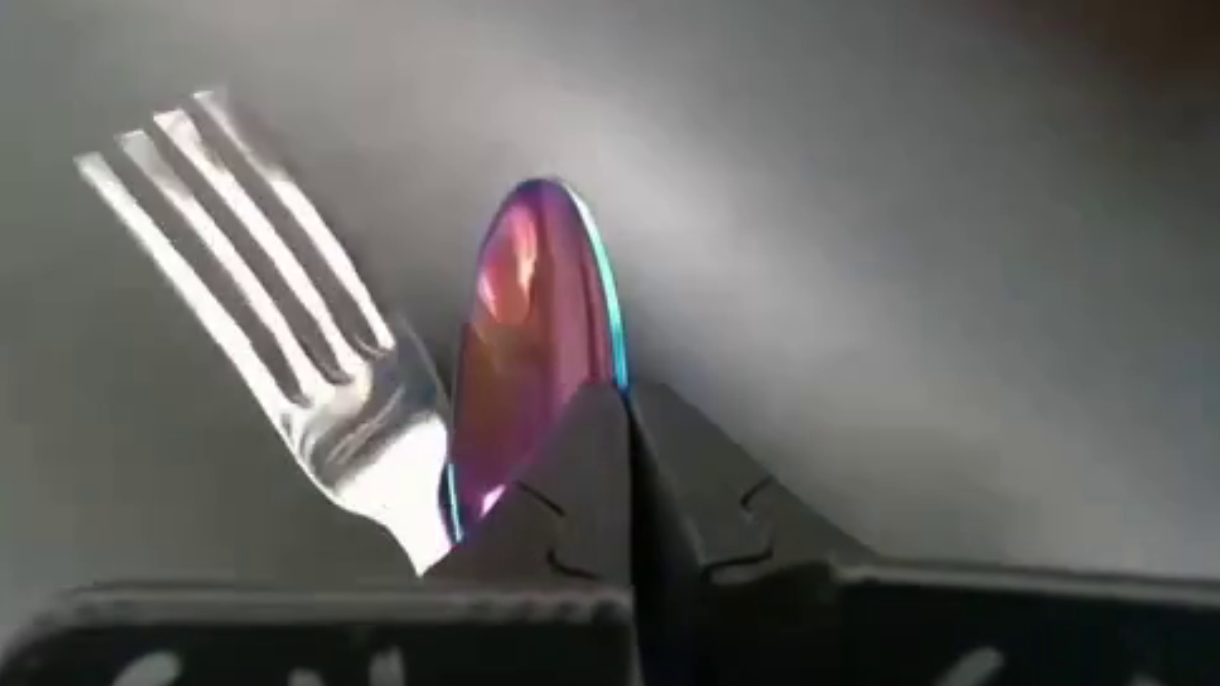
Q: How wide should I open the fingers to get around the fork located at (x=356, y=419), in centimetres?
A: 3.0 centimetres wide.
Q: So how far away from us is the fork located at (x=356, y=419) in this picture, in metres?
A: Around 0.149 metres.
